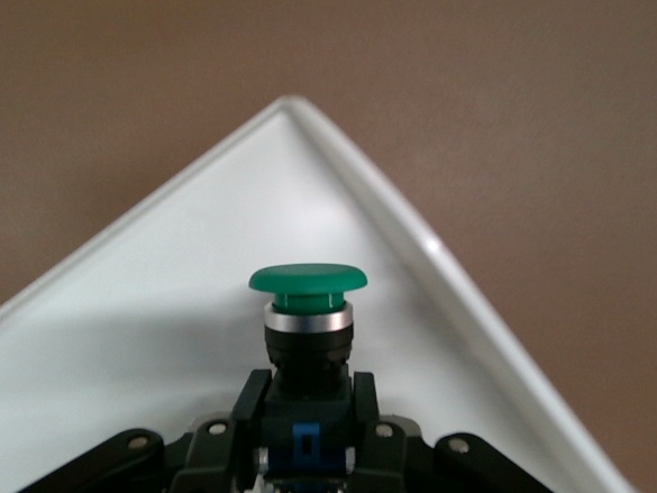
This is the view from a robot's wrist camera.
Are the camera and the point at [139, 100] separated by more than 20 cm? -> Yes
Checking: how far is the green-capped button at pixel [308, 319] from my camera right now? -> From the lens, the green-capped button at pixel [308, 319] is about 14.5 cm away.
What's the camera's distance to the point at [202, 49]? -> The camera is separated from the point at [202, 49] by 26.2 cm.
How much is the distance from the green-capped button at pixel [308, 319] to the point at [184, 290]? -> From the green-capped button at pixel [308, 319] to the point at [184, 290] it is 9.5 cm.
